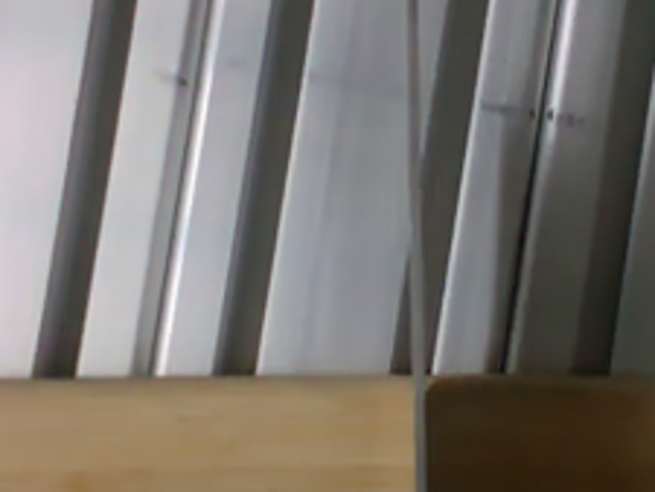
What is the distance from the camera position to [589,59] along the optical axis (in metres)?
0.29

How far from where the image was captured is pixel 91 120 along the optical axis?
0.992 ft

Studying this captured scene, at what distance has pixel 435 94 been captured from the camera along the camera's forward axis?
0.972ft

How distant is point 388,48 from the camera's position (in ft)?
0.98

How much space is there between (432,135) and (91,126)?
7.7 centimetres

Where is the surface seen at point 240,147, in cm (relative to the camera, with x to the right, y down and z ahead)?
(-2.0, -2.2, 29.9)

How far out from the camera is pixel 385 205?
0.30 m

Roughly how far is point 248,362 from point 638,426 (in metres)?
0.09

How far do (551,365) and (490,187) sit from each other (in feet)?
0.14

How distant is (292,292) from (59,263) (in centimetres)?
5.2

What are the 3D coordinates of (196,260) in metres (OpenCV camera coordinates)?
(-0.029, 0.003, 0.299)

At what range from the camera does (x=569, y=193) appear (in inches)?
11.52

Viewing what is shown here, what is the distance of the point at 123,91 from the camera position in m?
0.30

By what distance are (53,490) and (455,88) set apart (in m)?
0.12

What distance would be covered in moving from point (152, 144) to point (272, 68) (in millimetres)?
32

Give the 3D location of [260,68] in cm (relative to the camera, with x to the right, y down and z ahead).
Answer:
(-1.5, -4.0, 30.0)

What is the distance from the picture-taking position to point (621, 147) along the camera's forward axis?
292mm

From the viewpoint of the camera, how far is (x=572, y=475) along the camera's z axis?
0.28 meters
